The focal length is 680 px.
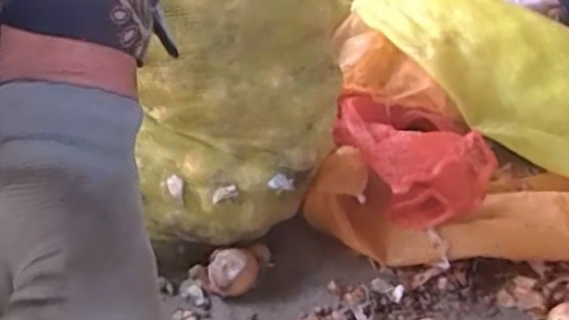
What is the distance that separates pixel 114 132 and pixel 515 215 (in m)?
0.945

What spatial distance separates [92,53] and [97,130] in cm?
3.3

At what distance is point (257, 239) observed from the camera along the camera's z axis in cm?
113.7

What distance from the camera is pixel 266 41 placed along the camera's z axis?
94.2 cm

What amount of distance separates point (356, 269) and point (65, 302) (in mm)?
893

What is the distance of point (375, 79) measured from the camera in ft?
4.669

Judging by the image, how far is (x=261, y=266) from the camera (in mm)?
1106

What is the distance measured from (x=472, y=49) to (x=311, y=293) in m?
0.634

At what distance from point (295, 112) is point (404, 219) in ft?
0.947

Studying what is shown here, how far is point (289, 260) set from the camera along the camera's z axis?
1.126 m

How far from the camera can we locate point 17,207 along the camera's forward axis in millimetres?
285

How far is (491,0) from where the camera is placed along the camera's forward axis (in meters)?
1.434

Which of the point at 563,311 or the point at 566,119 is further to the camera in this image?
the point at 566,119

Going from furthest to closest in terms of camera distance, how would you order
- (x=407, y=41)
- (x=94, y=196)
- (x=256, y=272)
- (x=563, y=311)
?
(x=407, y=41) → (x=256, y=272) → (x=563, y=311) → (x=94, y=196)

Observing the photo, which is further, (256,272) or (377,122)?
(377,122)

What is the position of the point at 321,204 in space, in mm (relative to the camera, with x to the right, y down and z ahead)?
(63, 74, 1143)

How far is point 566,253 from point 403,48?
54.5 centimetres

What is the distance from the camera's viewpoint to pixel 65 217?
271mm

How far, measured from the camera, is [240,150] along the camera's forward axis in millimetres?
1031

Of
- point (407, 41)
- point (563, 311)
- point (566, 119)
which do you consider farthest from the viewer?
point (407, 41)

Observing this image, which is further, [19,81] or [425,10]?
[425,10]

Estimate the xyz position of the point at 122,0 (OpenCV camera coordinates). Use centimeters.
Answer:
(-7.1, -7.0, 30.6)

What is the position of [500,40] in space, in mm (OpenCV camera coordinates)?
(447, -249, 1377)
